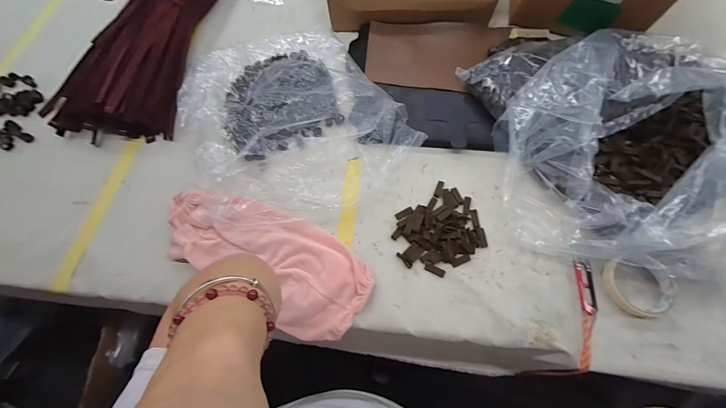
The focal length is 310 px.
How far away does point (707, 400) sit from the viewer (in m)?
0.825

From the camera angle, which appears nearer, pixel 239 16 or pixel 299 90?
pixel 299 90

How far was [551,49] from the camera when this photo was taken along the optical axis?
1.626 feet

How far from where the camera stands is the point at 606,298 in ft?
1.393

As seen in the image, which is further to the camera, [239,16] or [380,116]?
[239,16]

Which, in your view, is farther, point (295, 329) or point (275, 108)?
point (275, 108)

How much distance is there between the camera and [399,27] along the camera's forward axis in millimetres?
648

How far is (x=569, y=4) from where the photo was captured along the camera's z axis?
0.569 meters

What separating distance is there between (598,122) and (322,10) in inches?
21.70

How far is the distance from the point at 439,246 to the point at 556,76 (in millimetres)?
318

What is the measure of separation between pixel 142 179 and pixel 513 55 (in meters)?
0.638

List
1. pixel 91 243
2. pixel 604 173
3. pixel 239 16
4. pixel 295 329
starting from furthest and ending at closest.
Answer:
1. pixel 239 16
2. pixel 604 173
3. pixel 91 243
4. pixel 295 329

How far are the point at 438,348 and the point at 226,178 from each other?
431mm

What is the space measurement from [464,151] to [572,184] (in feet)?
0.544

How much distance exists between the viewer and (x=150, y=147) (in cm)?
51.8

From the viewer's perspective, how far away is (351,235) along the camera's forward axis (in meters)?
0.462

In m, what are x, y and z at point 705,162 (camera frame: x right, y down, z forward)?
(0.504, -0.061, 0.451)

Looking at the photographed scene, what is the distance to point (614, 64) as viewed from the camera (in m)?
0.485

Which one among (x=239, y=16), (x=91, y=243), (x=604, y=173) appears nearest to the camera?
(x=91, y=243)

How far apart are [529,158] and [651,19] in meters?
0.374

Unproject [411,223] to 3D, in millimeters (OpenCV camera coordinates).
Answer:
(71, 29, 455)

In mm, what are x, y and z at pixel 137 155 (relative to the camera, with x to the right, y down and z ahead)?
(-376, -81, 511)

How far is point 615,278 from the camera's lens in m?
0.441
